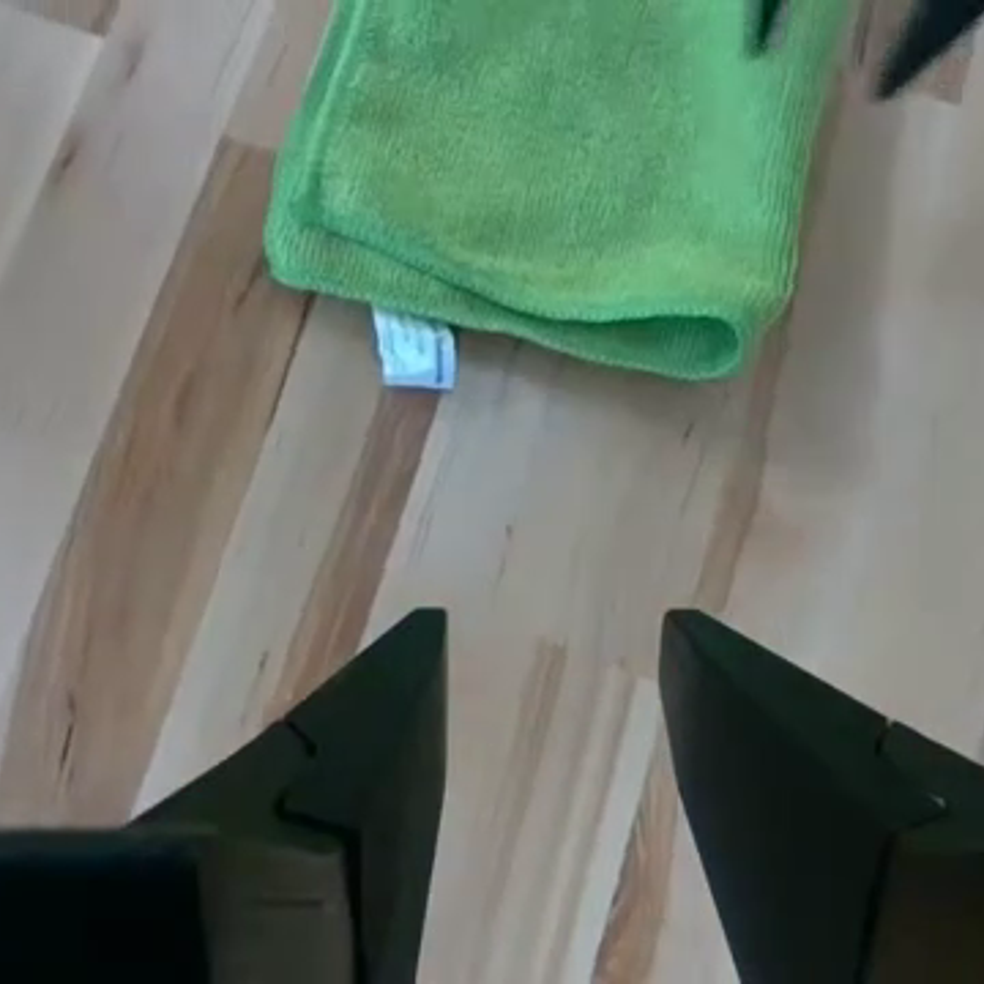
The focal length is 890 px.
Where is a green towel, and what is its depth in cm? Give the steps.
Location: (548, 165)
Edges: (271, 195), (802, 195)
Span in pixels = 802 − 271 = 531 px
Actual span ≈ 16.0 cm
Distance = focal length × actual span / span in pixels = 890 × 16.0 / 531 = 26.8 cm
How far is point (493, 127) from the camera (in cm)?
27.5
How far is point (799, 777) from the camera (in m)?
0.070
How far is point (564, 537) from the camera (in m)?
0.258
